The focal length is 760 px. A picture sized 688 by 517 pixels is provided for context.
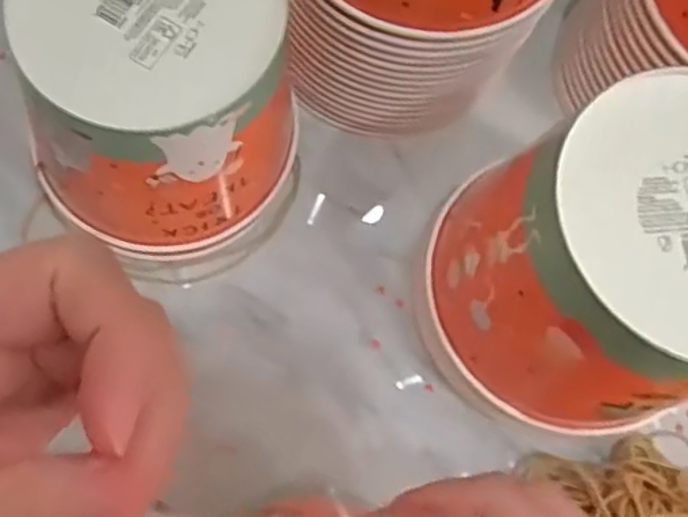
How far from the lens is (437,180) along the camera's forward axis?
0.494 m

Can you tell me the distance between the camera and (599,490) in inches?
16.63

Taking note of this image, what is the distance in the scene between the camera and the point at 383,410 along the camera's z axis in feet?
1.493

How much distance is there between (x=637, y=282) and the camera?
0.325 meters

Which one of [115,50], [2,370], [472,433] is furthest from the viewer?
[472,433]

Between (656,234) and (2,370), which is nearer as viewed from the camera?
(2,370)

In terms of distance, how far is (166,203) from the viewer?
0.386m

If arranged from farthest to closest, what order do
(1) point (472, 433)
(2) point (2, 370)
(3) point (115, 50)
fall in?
(1) point (472, 433) → (3) point (115, 50) → (2) point (2, 370)

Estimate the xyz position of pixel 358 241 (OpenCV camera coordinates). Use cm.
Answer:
(0.8, -1.1, 47.7)

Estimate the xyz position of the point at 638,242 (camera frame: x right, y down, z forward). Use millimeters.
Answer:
(119, -7, 332)

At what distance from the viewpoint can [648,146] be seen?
0.344 meters

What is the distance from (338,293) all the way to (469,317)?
9.4 cm

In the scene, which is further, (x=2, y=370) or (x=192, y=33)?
(x=192, y=33)

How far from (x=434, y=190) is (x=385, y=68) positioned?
104 millimetres

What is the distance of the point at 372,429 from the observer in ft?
1.480

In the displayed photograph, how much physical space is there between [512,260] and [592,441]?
162mm

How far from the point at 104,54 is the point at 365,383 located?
9.35 inches

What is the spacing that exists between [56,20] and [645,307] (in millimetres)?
281

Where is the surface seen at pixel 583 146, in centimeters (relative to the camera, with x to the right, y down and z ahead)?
(9.8, -4.7, 33.2)

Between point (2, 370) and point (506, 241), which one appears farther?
point (506, 241)

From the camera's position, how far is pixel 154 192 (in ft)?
1.216

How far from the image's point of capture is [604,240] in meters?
0.326

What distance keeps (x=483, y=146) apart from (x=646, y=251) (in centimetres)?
19.0
